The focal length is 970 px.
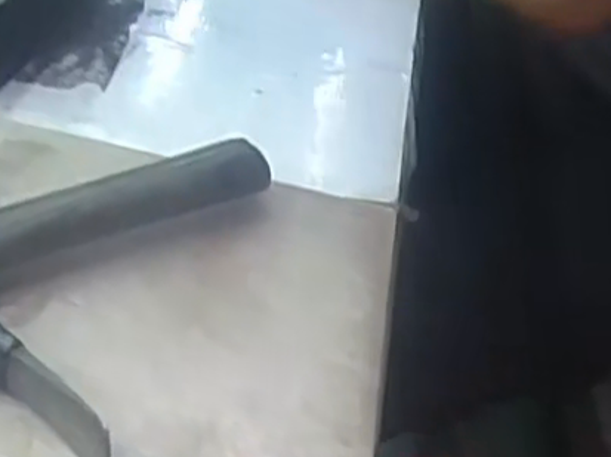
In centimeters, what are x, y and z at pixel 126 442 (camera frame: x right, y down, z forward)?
(-4.9, 5.9, 26.7)

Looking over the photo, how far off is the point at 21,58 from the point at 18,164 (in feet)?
0.204

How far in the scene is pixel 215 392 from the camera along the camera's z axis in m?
0.287

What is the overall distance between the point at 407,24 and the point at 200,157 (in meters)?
0.175

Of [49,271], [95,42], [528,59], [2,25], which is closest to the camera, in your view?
[49,271]

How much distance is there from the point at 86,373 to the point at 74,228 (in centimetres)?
5.1

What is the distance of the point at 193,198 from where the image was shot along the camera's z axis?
329mm

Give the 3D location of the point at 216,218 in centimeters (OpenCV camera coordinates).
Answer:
(-3.0, -0.4, 33.2)

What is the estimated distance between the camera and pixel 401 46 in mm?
448

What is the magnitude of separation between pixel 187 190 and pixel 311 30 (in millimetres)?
140

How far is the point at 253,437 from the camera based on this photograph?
274mm

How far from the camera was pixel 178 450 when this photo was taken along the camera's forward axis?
267 millimetres

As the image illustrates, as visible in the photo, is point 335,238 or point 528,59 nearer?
point 335,238

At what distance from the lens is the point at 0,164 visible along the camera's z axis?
14.06 inches

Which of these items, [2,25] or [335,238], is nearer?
[335,238]

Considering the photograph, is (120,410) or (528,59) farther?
(528,59)

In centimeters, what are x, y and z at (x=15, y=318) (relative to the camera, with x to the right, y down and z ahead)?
(-9.1, 2.8, 30.1)

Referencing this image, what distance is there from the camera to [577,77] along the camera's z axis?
2.211 feet

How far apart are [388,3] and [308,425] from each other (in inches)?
10.33

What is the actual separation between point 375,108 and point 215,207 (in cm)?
11.1

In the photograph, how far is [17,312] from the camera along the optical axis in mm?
302

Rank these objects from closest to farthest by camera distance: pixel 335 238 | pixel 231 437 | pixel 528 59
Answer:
pixel 231 437 < pixel 335 238 < pixel 528 59

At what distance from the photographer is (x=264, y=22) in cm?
44.1
